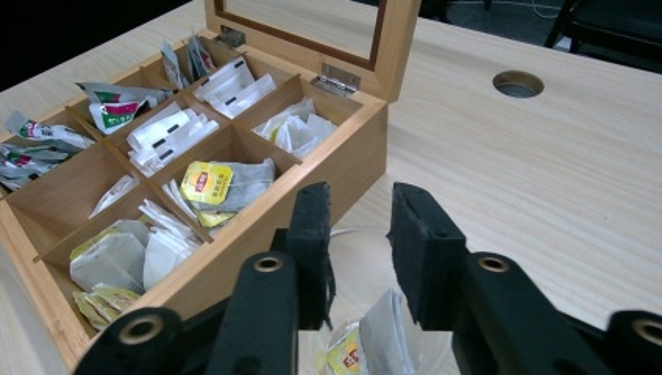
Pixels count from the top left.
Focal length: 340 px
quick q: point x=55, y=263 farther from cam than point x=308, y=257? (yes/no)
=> yes
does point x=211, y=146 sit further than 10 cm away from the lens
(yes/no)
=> yes
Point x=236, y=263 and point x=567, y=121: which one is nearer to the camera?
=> point x=236, y=263
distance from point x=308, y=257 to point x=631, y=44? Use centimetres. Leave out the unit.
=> 106.5
